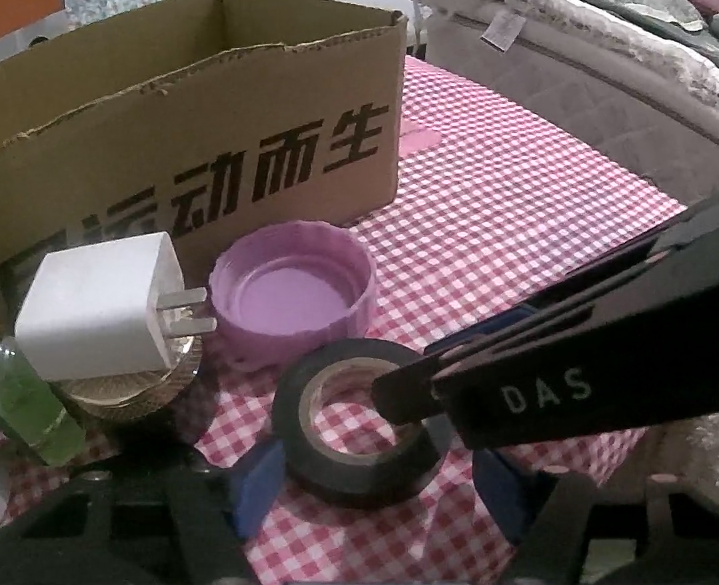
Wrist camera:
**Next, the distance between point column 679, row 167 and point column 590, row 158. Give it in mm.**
283 mm

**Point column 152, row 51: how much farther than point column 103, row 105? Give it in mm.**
184 mm

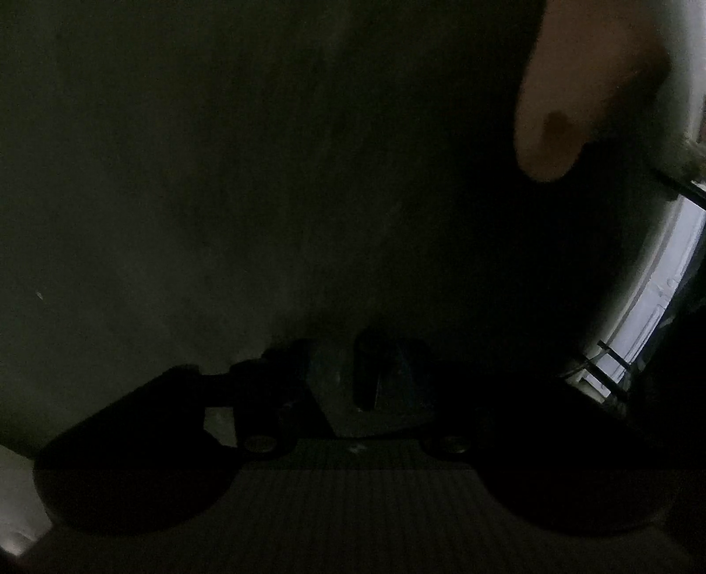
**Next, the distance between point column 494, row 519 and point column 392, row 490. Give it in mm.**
18 mm

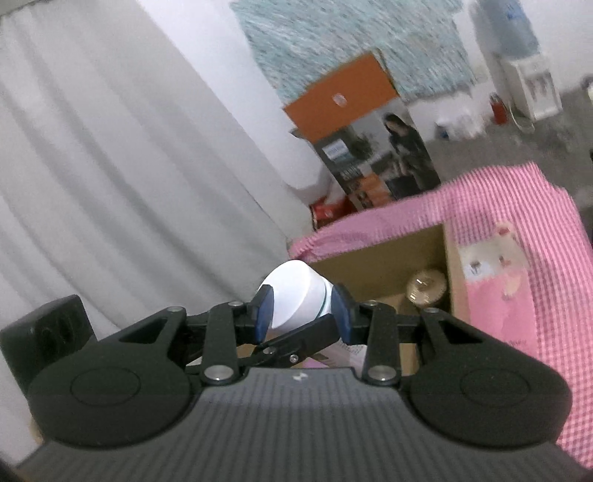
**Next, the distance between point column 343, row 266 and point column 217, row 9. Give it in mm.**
2011 mm

